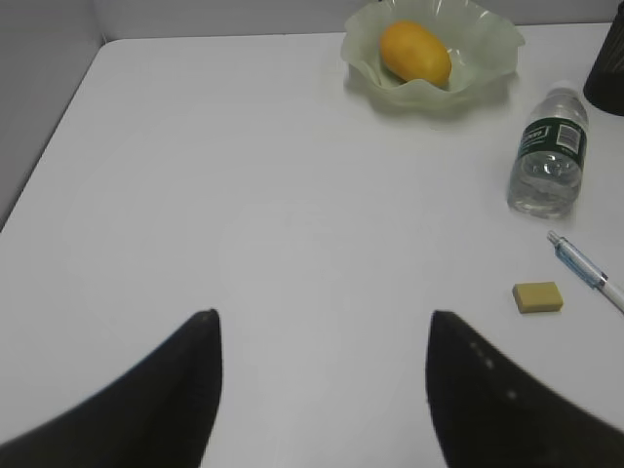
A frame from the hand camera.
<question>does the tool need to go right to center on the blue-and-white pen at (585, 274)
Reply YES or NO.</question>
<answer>YES</answer>
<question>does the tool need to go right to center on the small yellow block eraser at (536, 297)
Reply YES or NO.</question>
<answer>YES</answer>
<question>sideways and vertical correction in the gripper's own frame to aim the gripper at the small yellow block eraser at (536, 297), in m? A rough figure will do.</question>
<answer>0.17 m right and 0.12 m down</answer>
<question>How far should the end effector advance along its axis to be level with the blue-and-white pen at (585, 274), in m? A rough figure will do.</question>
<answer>0.26 m</answer>
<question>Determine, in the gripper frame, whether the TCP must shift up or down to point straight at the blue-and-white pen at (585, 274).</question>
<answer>down</answer>
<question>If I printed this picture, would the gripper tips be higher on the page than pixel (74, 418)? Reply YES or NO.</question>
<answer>YES</answer>
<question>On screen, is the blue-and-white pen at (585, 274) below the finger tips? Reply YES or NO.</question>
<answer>NO</answer>
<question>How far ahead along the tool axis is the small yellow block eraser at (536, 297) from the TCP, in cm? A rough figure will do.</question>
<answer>24 cm</answer>
